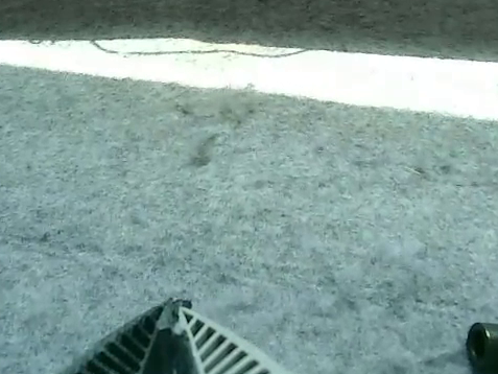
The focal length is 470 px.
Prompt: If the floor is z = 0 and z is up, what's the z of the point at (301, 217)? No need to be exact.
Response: 0 in

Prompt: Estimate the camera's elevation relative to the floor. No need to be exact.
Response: 7 in

